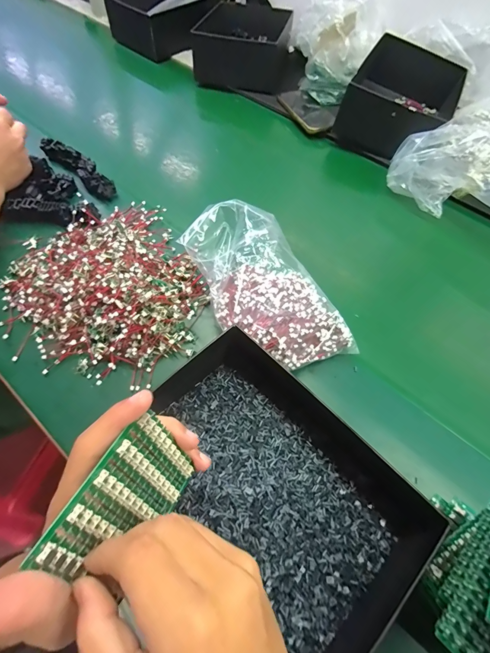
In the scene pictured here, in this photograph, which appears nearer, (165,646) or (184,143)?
(165,646)

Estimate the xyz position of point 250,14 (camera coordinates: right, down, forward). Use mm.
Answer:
(13, -768, 807)

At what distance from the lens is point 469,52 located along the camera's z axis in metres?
0.663

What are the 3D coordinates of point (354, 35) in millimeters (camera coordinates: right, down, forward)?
(238, -630, 709)

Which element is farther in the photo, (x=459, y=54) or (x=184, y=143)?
(x=184, y=143)

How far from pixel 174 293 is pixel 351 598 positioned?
0.342 meters

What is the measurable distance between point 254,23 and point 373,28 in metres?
0.282

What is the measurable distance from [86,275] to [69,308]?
0.045m

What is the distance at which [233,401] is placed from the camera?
32.8cm

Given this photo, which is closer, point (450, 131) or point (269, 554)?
point (269, 554)

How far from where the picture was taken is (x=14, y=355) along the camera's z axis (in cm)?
39.2

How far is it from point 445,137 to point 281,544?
2.010ft

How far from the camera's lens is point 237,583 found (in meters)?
0.136

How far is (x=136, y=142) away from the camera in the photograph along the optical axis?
3.764 feet

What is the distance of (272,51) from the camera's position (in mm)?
717

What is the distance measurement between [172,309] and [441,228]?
79.7cm

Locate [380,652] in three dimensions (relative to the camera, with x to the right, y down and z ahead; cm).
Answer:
(12.1, 29.2, 29.4)

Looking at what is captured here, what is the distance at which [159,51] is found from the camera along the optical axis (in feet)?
2.646

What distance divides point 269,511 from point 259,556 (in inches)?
1.28

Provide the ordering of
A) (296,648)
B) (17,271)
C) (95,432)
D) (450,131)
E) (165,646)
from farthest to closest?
(450,131) > (17,271) > (296,648) > (95,432) > (165,646)

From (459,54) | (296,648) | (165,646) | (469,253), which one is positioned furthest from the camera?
(469,253)

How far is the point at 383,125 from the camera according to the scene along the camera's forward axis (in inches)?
22.76

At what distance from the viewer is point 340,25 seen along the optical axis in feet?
2.281
